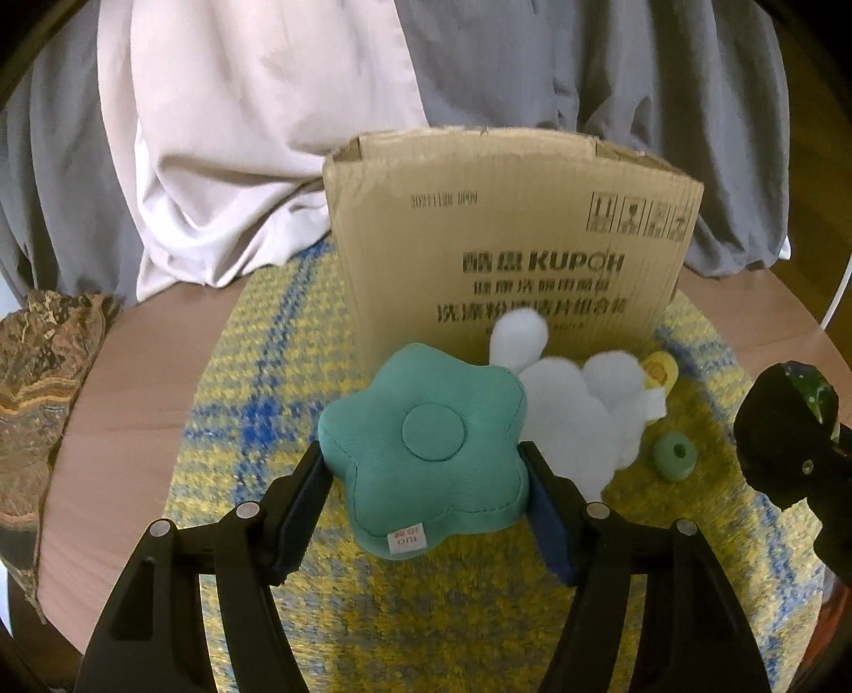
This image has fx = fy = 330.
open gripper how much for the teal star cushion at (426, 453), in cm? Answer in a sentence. The physical width of the teal star cushion at (426, 453) comes out to 6.8 centimetres.
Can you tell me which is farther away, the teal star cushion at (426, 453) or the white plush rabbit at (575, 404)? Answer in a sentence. Of the pair the teal star cushion at (426, 453) and the white plush rabbit at (575, 404), the one farther out is the white plush rabbit.
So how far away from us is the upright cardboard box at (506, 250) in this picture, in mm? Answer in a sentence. The upright cardboard box at (506, 250) is at a depth of 167 millimetres.
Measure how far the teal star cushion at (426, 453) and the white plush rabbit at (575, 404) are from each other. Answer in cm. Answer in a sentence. The actual distance between the teal star cushion at (426, 453) and the white plush rabbit at (575, 404) is close to 8.6 centimetres.
